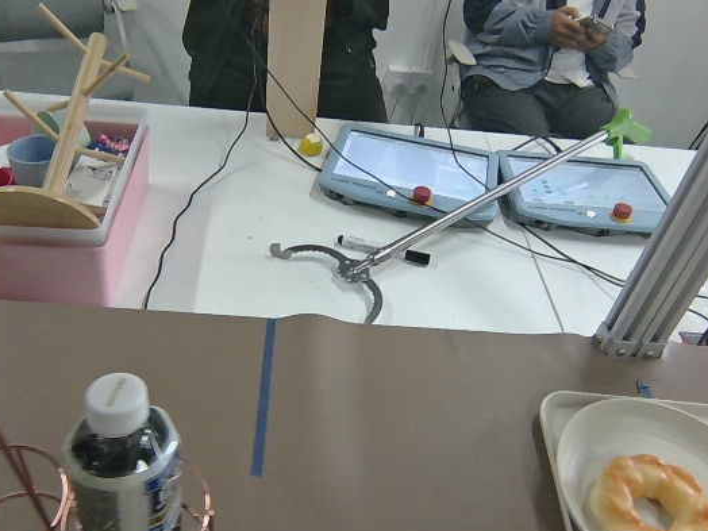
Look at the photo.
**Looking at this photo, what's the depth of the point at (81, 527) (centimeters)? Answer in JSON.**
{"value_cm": 35.1}

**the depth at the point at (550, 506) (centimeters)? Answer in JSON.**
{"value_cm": 54.5}

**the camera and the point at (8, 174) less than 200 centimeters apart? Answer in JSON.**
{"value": true}

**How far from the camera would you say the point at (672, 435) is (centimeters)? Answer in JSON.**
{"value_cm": 60.6}

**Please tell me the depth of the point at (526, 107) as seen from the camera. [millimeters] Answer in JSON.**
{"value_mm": 1875}

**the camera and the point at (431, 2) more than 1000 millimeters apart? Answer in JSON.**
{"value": true}

